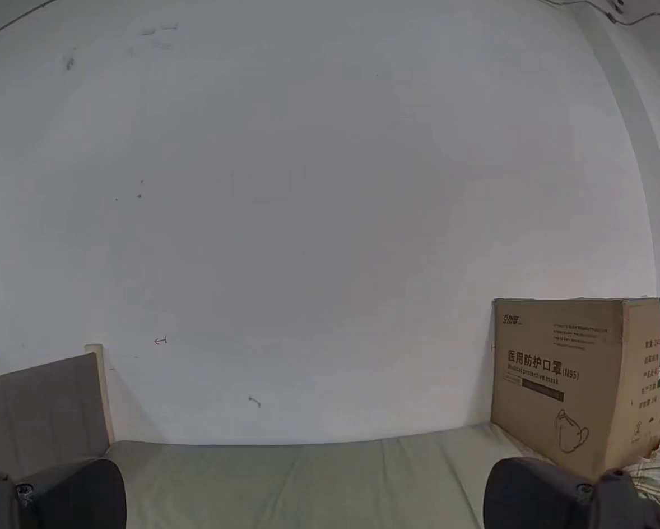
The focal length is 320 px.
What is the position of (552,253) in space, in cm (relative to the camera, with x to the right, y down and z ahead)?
(96.9, -7.8, 118.2)

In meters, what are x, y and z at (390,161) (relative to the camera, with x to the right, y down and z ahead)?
(0.226, -0.385, 1.150)

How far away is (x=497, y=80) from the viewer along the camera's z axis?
49.50 inches

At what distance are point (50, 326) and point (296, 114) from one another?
1.309 m

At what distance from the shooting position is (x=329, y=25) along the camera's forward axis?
1213 mm

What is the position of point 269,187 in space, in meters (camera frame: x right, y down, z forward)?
(-0.208, -0.276, 1.096)

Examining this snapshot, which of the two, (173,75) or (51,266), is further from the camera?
(173,75)

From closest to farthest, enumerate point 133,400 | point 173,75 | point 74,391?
point 74,391, point 133,400, point 173,75

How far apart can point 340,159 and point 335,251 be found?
0.345 metres

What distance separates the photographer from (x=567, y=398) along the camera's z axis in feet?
2.312

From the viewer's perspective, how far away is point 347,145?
3.748 ft

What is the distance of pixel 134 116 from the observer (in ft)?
3.561

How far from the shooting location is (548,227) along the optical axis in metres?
1.192

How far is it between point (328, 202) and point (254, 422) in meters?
0.816

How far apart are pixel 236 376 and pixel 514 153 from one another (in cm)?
144.7

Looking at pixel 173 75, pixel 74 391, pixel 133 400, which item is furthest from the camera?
pixel 173 75

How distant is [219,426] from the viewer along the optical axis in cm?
97.9

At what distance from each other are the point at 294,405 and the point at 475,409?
27.92 inches

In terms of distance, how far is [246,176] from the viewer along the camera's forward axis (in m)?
1.093

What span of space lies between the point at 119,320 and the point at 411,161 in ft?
4.068

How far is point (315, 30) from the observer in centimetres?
120.3

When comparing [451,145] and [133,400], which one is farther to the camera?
[451,145]

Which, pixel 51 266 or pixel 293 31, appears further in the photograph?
pixel 293 31
